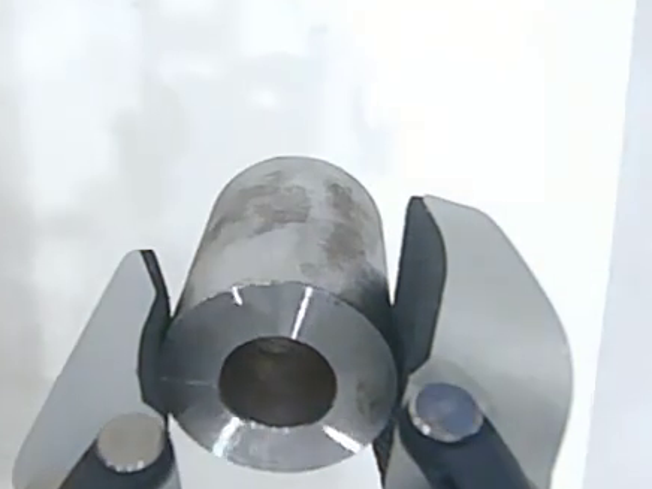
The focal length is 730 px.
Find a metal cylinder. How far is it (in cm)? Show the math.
Pixel: (278, 359)
Edges: (169, 326), (389, 304)
Span in pixels = √((389 - 169)² + (326 - 304)²) = 221 px
Physical span ≈ 3.3 cm
Depth = focal length × physical span / span in pixels = 730 × 3.3 / 221 = 10.9 cm
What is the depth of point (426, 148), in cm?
25.2
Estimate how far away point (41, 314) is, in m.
0.276
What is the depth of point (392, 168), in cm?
25.5
